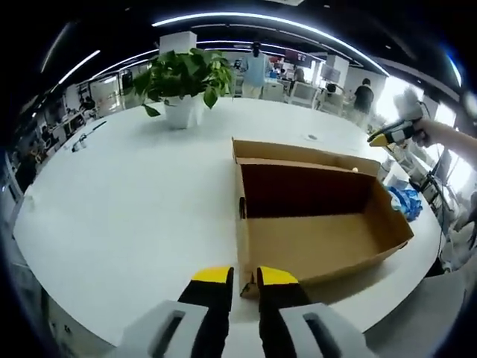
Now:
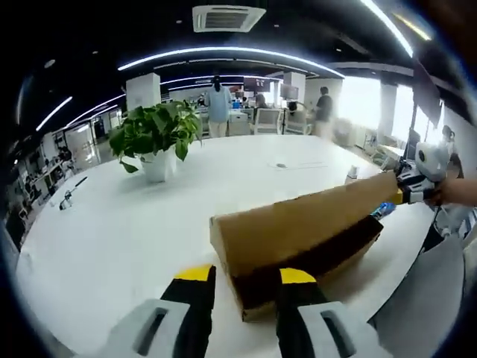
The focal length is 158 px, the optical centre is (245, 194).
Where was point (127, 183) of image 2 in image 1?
[147, 127]
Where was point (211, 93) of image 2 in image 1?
[249, 58]
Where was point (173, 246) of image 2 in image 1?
[180, 193]
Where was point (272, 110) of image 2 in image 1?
[309, 86]
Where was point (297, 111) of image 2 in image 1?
[335, 94]
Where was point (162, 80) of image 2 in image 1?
[198, 40]
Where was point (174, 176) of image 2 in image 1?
[199, 126]
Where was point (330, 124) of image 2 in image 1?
[366, 117]
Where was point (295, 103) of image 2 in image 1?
[334, 85]
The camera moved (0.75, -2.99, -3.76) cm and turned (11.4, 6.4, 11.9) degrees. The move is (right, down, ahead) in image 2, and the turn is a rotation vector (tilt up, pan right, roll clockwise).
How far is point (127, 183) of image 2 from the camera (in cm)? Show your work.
In image 1: (147, 127)
Lens distortion: too large to triangulate
Depth by eye ~ 53.8 cm
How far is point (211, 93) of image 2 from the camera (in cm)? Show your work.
In image 1: (249, 58)
Lens distortion: too large to triangulate
Depth by eye ~ 223.6 cm
